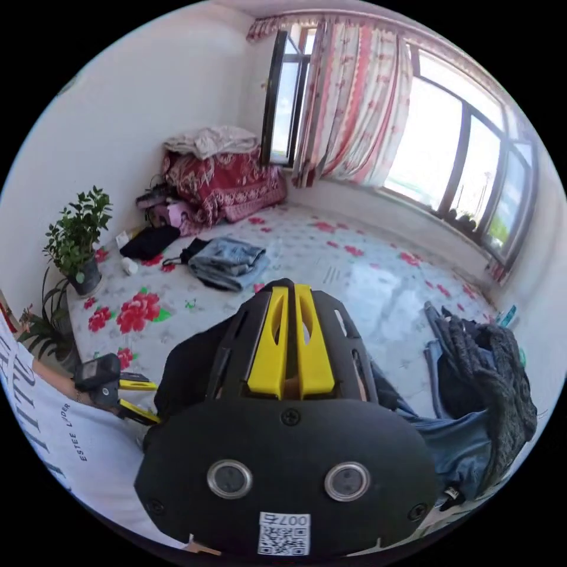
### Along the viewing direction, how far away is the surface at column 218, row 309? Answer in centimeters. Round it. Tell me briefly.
Looks like 55 centimetres.

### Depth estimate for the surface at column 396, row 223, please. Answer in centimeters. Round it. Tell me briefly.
It's roughly 131 centimetres from the lens.

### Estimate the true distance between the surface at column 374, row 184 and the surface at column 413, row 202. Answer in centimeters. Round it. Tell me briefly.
42 centimetres or so.

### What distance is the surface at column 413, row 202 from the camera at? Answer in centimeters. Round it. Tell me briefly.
It's about 119 centimetres away.

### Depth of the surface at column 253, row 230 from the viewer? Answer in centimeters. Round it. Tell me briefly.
The depth is 106 centimetres.

